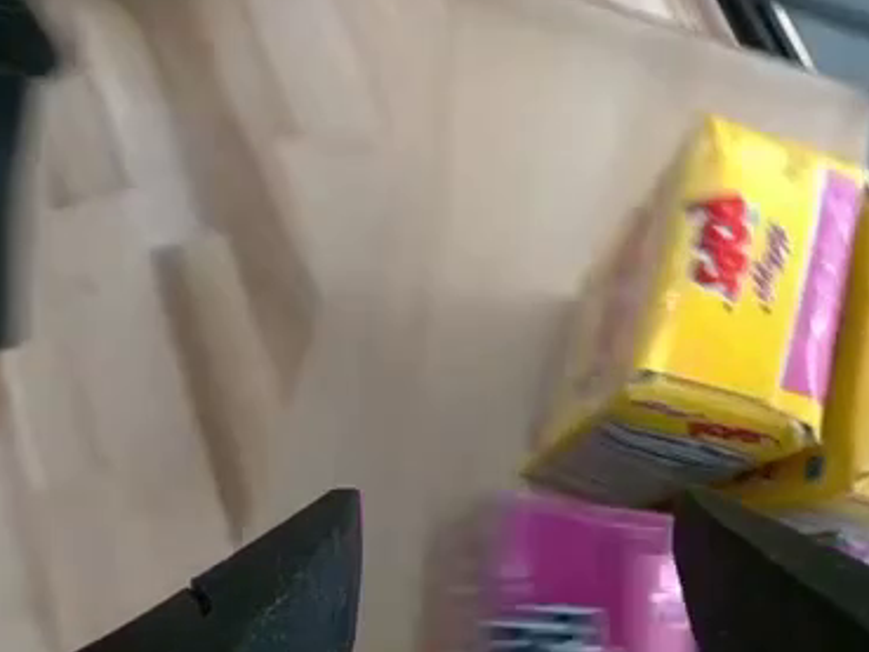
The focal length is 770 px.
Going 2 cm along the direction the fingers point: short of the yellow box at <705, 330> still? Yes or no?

yes

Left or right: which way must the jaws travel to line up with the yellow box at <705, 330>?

I'd say right.

